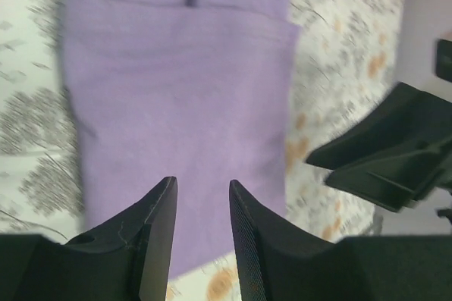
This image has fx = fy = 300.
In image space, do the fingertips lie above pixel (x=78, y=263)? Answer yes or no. Yes.
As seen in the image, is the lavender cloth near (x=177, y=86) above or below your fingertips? Above.
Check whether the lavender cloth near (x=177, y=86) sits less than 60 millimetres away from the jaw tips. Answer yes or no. No.
